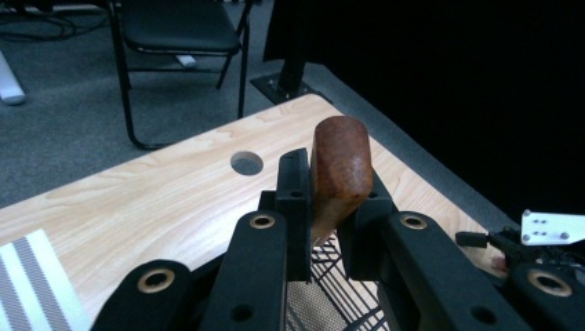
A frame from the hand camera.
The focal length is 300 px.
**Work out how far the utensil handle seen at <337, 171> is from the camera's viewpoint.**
Approximately 72 millimetres.

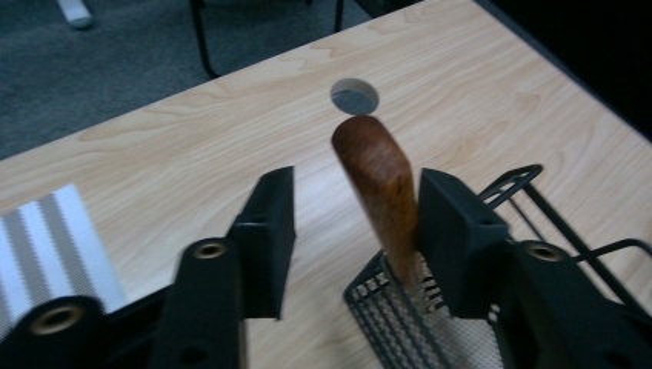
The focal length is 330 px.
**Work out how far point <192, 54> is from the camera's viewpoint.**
Approximately 1129 millimetres.

